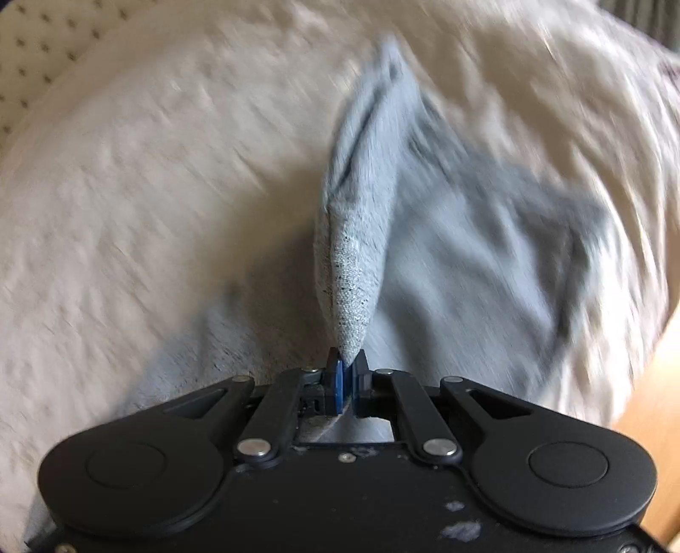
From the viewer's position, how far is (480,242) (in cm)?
24.7

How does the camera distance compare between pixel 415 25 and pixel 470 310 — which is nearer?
pixel 470 310

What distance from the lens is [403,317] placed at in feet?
0.766

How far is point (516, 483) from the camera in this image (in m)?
0.043

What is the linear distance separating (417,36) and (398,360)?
0.457m

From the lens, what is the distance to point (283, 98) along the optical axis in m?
0.366

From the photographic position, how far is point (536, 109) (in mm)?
290

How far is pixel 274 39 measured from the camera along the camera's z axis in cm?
44.8

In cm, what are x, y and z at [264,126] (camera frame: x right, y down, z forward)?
(-10.2, -19.9, 34.7)

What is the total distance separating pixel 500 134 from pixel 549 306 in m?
0.196

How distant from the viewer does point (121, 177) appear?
1.239 feet

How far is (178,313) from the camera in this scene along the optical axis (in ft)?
0.890

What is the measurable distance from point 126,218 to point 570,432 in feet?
1.536

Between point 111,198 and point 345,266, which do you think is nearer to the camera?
point 345,266

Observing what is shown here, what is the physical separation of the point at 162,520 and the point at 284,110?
0.417 meters

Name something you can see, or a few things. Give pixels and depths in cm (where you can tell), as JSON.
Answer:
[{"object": "bedspread", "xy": [149, 192], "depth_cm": 35.0}, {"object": "pants", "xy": [366, 204]}]

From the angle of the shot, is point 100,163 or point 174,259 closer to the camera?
point 174,259

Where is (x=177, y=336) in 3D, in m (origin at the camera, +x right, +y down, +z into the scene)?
(-0.157, 0.046, 0.261)
